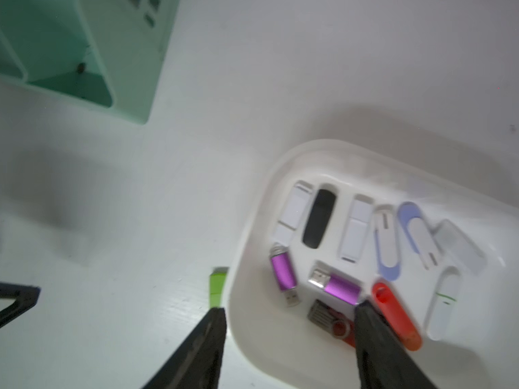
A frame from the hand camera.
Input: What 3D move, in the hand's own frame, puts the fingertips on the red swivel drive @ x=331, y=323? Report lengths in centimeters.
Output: 4.4 centimeters to the right, 10.7 centimeters down, 7.5 centimeters forward
